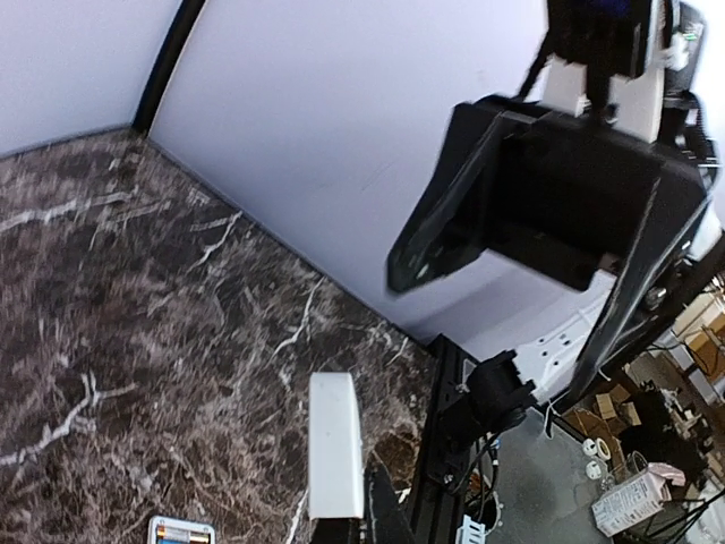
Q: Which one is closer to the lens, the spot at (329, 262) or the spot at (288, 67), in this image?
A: the spot at (288, 67)
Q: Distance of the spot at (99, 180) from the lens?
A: 477mm
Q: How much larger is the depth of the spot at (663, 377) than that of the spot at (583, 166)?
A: 2681mm
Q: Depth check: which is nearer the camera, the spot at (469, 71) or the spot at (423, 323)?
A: the spot at (469, 71)
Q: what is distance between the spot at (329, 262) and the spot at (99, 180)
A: 418mm
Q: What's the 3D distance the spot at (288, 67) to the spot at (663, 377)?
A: 4032mm
